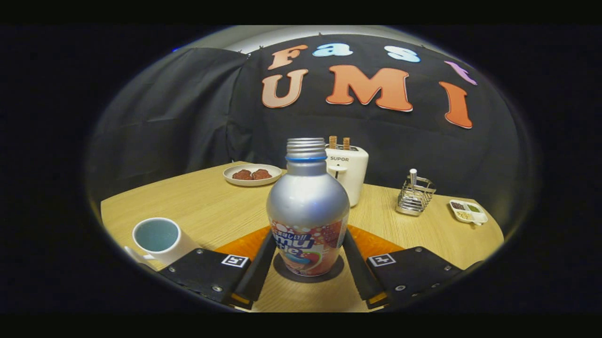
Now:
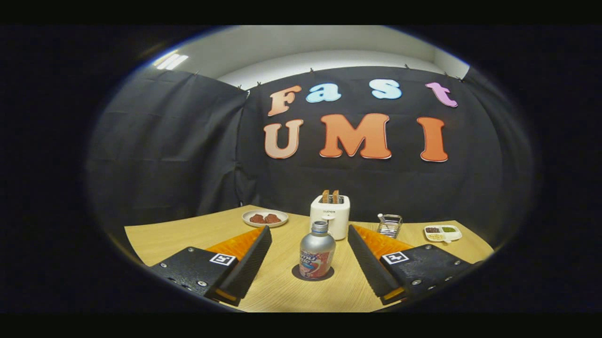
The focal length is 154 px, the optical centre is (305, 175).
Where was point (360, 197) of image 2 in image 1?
[373, 154]
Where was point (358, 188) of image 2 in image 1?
[372, 142]
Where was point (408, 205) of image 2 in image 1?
[429, 170]
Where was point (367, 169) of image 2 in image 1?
[383, 120]
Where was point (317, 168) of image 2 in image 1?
[322, 116]
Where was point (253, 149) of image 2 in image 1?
[249, 102]
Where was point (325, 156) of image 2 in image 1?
[333, 103]
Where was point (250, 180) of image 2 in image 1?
[246, 136]
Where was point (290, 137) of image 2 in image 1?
[291, 86]
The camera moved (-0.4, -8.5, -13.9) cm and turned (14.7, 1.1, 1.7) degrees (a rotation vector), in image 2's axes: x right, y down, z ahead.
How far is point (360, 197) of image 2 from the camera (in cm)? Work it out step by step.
Match in image 1: (373, 154)
Lens distortion: small
With the camera's turn undone = (373, 154) rotated by (-14.7, -1.1, -1.7) degrees = (369, 192)
Disparity in x = 369 - 360 = 9 px, too small to triangulate
Depth ≈ 81.8 cm
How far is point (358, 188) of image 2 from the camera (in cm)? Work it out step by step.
Match in image 1: (372, 142)
Lens distortion: too large to triangulate
Depth ≈ 81.9 cm
